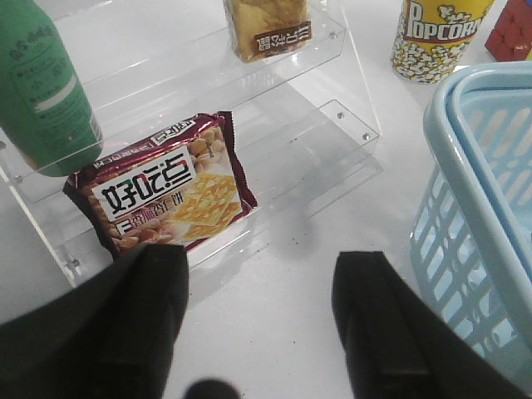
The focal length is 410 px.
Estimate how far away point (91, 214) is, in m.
0.319
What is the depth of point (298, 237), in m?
0.427
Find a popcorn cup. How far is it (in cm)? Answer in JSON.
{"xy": [436, 29], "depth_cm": 50.1}
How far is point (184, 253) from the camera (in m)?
0.111
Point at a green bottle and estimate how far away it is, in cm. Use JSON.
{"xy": [46, 116], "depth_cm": 29.2}
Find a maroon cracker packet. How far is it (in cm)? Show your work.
Position in the image: (172, 187)
Endpoints: (94, 227), (237, 160)
Size in the image = √((237 − 94)² + (227 − 160)²) = 158 px
True size ≈ 13.4 cm
Depth = focal length × true size ÷ size in the image = 410 × 13.4 ÷ 158 = 34.8 cm
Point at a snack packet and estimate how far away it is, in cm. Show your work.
Position in the image: (267, 28)
Endpoints: (230, 32), (309, 19)
Size in the image = √((309 − 230)² + (32 − 19)²) = 80 px
True size ≈ 8.0 cm
Depth = focal length × true size ÷ size in the image = 410 × 8.0 ÷ 80 = 41.0 cm
